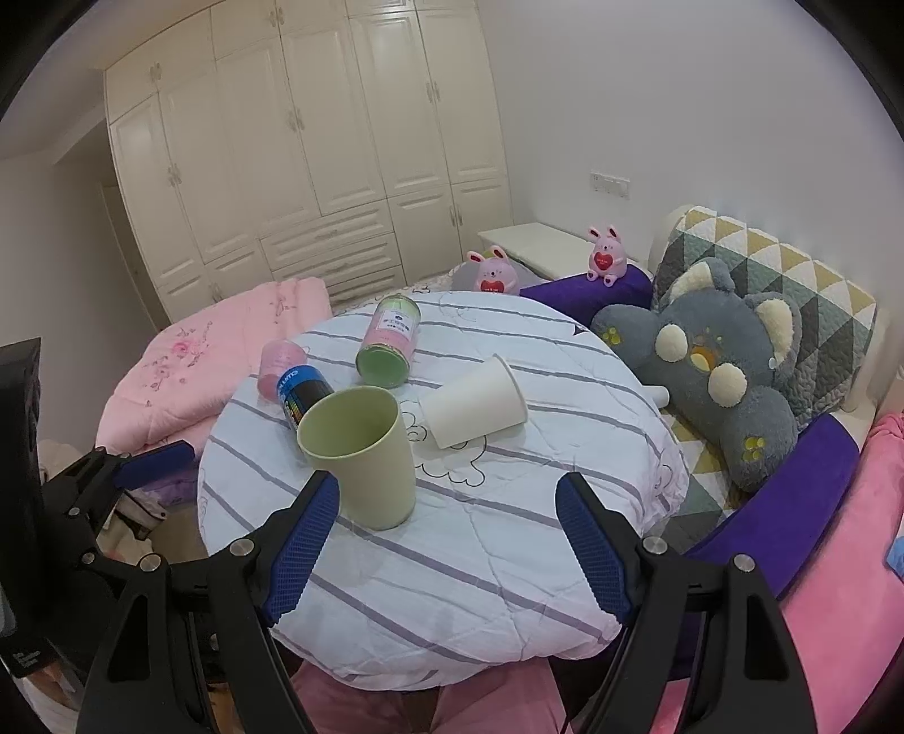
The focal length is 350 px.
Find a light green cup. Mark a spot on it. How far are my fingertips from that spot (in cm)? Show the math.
Where the fingertips would meet: at (448, 483), depth: about 12.9 cm
Light green cup: at (353, 437), depth: about 27.9 cm
Ahead = object depth - fingertip depth = 27.9 - 12.9 = 15.0 cm
Right of the fingertips: about -7.7 cm
Down from the fingertips: about 0.5 cm
Total distance = sqrt(ahead^2 + right^2 + down^2) = sqrt(15.0^2 + (-7.7)^2 + 0.5^2) = 16.9 cm
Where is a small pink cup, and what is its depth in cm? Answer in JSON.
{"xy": [281, 355], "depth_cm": 43.1}
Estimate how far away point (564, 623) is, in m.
0.199
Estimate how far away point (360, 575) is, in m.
0.238
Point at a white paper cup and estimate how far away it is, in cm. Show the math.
Position in the image: (485, 401)
Edge pixels: (427, 424), (517, 385)
Apparent span = sqrt((517 - 427)^2 + (424 - 385)^2) = 98 px
Actual span: about 8.5 cm
Distance = focal length * actual span / apparent span = 350 * 8.5 / 98 = 30.4 cm
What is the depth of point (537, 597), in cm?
21.0
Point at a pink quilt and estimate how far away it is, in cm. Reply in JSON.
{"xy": [174, 396], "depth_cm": 79.1}
